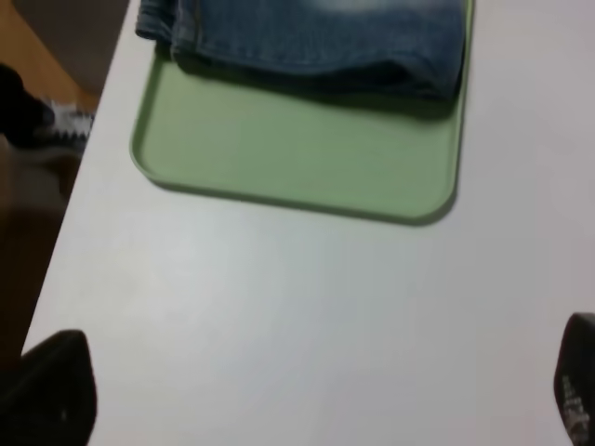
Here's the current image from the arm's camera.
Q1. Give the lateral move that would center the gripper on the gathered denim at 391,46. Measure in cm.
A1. Right: 6.6 centimeters

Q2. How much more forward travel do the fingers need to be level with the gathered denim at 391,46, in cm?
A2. 34.0 centimeters

